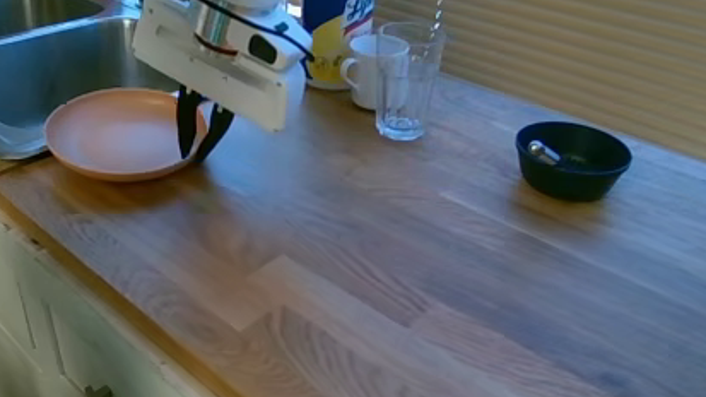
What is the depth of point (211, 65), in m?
0.71
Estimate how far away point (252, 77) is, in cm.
69.2
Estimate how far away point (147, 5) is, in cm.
71.1
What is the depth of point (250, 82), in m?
0.70
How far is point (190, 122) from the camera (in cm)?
76.2
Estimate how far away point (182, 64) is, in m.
0.72
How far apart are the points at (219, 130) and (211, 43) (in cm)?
10.6
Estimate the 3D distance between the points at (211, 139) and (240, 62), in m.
0.11
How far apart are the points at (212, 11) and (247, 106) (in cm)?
10.9
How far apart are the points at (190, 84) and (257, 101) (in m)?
0.08
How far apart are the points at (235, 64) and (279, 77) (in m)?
0.06
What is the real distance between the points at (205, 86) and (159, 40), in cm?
7.0
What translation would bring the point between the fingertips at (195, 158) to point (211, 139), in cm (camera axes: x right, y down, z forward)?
2.2, -2.0, -3.8
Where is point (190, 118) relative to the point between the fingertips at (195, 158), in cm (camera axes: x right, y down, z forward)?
-0.1, -4.3, -3.7
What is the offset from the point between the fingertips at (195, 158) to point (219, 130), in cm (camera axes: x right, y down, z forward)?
3.3, -2.8, -4.9
